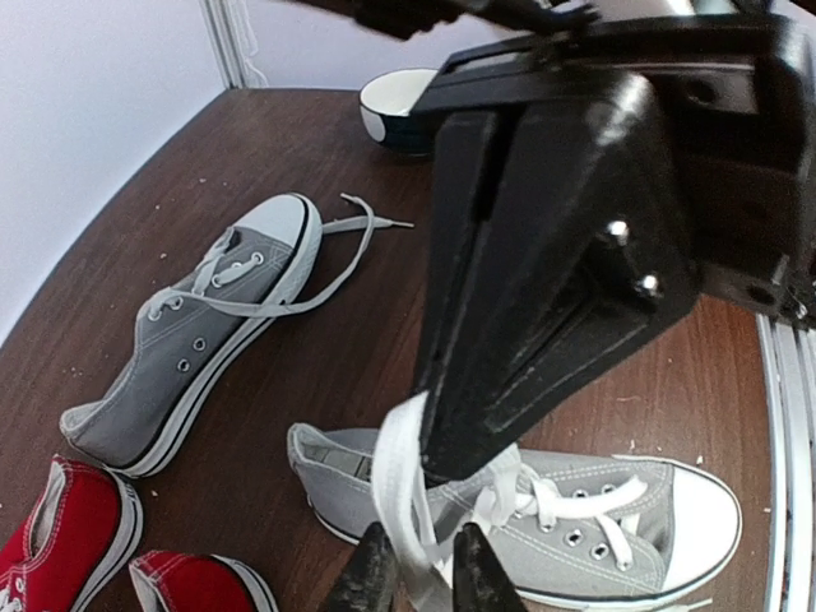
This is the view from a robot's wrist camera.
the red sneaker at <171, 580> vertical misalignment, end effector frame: 88 millimetres down
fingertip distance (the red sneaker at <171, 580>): 149 millimetres
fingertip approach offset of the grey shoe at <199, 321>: 163 millimetres
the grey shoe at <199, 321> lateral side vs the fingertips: left
